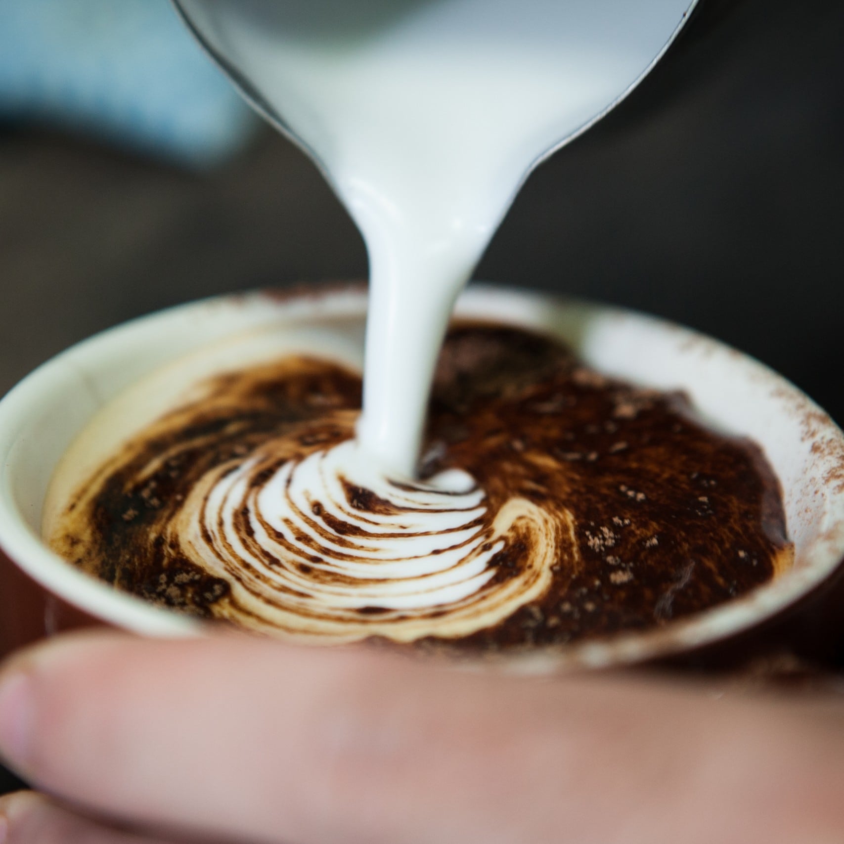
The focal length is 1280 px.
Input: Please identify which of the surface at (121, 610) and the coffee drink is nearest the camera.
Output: Should be the surface at (121, 610).
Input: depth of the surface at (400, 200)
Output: It's about 0.152 m away.
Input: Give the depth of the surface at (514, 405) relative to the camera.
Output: I'd estimate 0.164 m.
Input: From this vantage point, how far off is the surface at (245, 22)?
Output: 0.144 m or so.
